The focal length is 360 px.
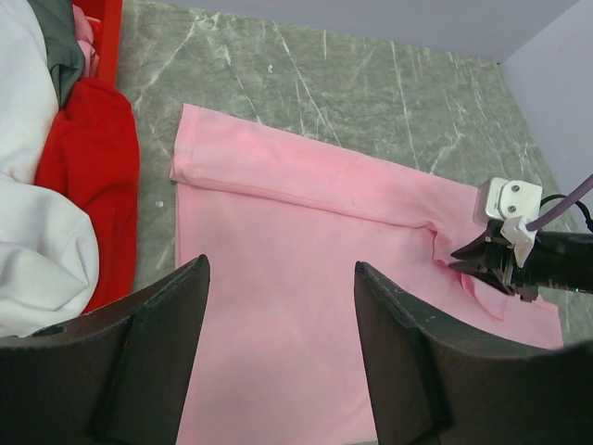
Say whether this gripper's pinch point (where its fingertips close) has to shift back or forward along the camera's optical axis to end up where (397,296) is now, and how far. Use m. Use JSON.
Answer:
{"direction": "back", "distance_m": 0.045}

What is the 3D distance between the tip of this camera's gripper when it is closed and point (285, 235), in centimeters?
26.5

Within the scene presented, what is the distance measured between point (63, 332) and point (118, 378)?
0.015 meters

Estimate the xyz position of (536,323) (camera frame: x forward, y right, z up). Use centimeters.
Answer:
(55.9, 37.7, -15.3)

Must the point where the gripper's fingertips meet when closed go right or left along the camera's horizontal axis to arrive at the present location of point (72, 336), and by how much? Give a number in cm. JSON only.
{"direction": "left", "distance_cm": 3.7}

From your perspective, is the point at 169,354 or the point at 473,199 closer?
the point at 169,354

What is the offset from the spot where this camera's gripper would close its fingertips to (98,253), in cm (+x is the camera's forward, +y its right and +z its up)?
(9.3, -12.6, -0.2)

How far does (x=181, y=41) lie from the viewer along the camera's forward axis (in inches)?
17.58

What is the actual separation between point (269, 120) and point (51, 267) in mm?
318

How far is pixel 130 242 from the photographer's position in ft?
0.990

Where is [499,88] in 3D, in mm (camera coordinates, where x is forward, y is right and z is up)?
(779, 444, 296)

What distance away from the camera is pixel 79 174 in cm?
25.1

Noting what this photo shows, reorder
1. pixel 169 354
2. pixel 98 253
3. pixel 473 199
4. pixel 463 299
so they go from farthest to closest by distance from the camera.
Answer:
pixel 473 199 > pixel 463 299 > pixel 98 253 > pixel 169 354

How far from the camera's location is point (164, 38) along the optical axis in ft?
1.434

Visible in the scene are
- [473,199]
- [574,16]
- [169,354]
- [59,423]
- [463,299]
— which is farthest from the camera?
[574,16]

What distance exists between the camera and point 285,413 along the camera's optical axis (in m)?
0.347

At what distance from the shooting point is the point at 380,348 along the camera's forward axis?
105 mm

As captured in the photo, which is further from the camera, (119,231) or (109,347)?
(119,231)

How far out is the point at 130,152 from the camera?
28.7 centimetres

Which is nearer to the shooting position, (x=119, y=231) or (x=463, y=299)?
(x=119, y=231)

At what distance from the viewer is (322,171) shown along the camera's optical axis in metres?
0.456

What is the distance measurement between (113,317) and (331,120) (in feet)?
1.546

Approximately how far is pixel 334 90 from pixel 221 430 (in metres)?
0.459

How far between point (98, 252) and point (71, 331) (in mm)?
190

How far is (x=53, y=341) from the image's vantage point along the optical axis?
64mm

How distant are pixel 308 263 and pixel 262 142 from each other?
0.154m

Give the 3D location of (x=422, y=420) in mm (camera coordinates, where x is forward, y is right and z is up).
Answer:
(71, 25, -38)
